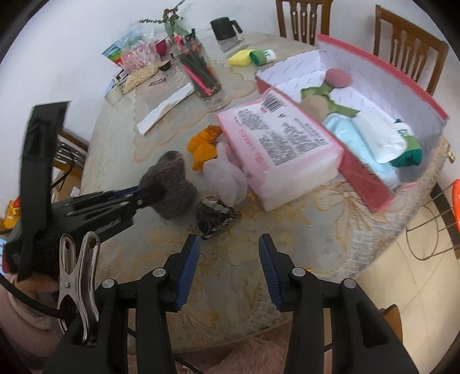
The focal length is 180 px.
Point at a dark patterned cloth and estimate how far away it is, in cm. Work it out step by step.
Position in the image: (216, 216)
Edges: (201, 199), (222, 228)
Span in the image = sqrt((222 - 201)^2 + (228 - 199)^2) = 36 px
Actual span: about 4.0 cm
Distance from the camera = focal length * actual span / span in the image = 180 * 4.0 / 36 = 20.0 cm
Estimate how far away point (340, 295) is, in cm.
5.9
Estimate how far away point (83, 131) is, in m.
0.968
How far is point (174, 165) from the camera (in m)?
0.186
